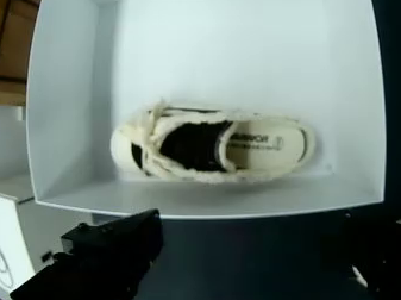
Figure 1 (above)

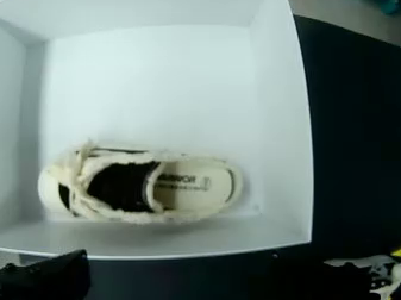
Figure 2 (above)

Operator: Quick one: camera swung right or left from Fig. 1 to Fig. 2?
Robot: right
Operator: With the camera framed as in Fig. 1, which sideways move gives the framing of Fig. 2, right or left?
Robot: right
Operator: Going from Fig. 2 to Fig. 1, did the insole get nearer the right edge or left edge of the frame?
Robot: right edge
